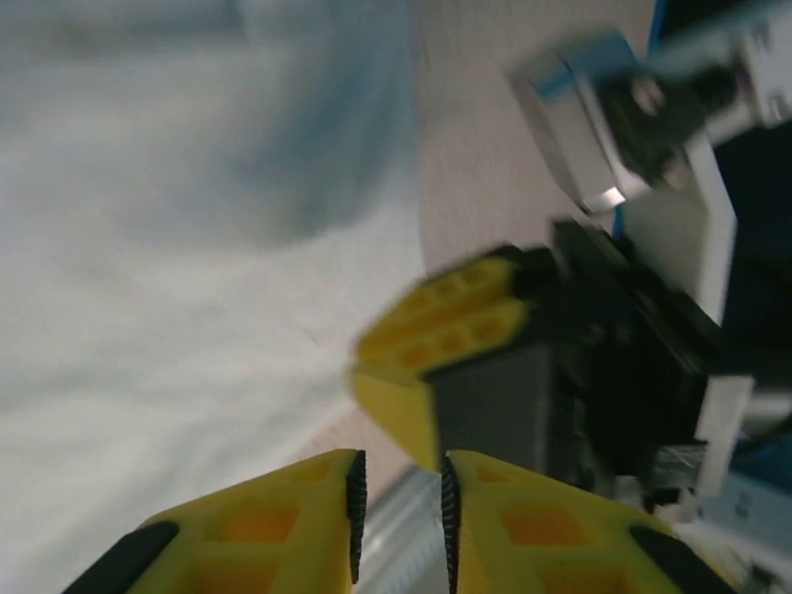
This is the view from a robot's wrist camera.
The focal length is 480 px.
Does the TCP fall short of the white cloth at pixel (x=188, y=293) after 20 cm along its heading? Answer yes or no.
No
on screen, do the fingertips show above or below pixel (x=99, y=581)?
Above
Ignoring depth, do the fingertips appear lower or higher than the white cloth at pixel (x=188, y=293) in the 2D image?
Lower
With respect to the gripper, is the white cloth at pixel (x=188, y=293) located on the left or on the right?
Left
